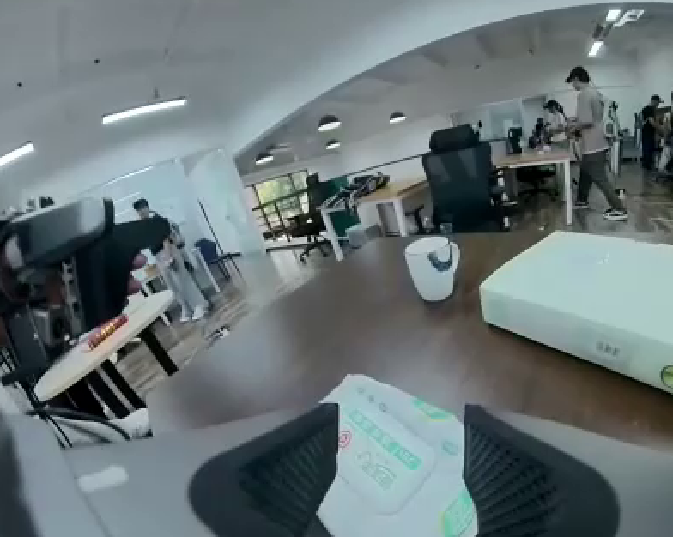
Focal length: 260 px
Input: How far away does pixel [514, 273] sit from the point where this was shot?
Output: Approximately 0.284m.
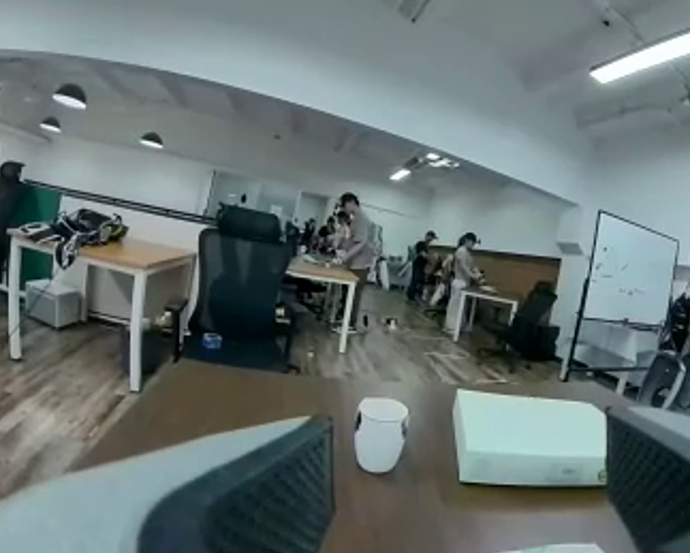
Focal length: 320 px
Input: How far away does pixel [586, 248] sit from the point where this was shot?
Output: Approximately 3.154m.
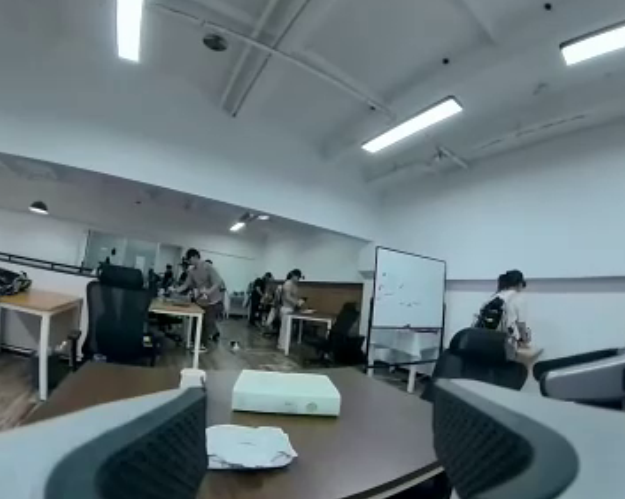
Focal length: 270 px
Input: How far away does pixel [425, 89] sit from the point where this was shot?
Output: Approximately 2.575m.
